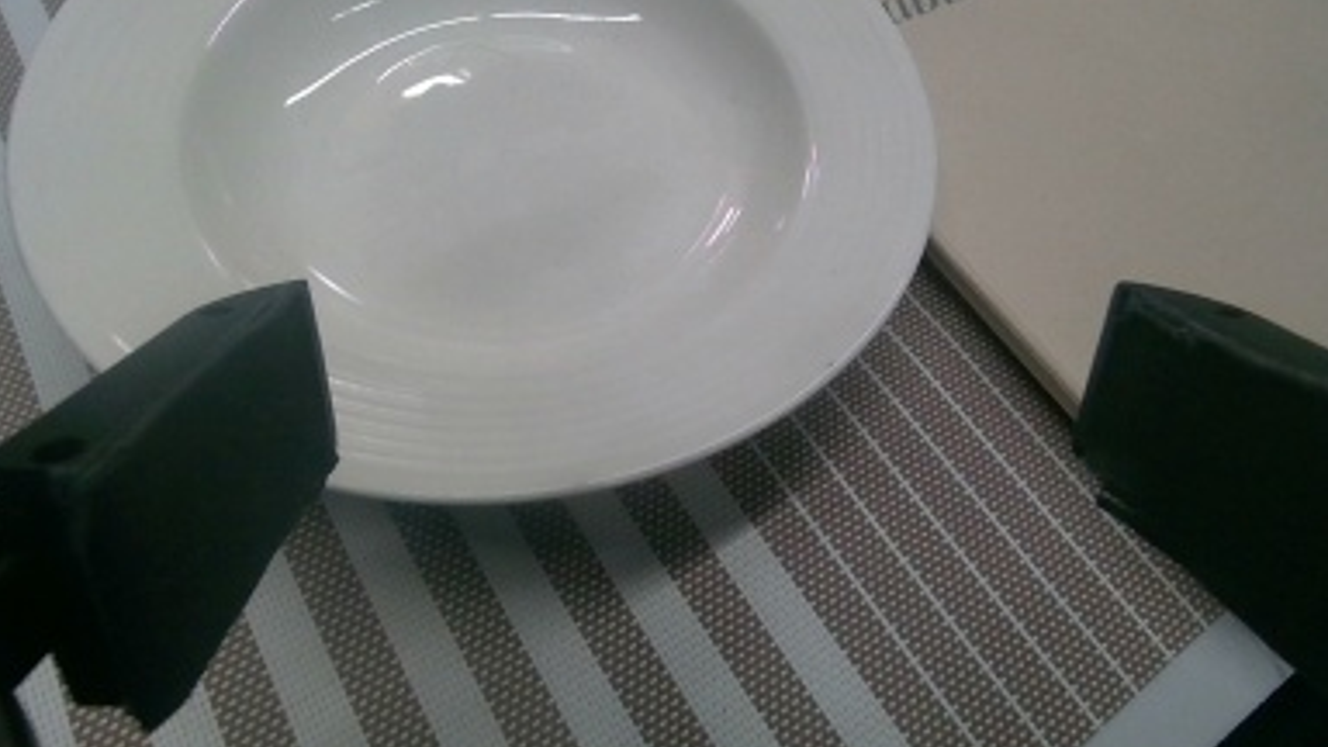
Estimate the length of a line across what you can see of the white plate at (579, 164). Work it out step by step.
Real size ≈ 19.4 cm
Edges: (19, 231), (925, 231)
Apparent size = 925 - 19 = 906 px
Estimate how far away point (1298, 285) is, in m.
0.21
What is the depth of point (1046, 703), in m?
0.16
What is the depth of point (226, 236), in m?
0.17
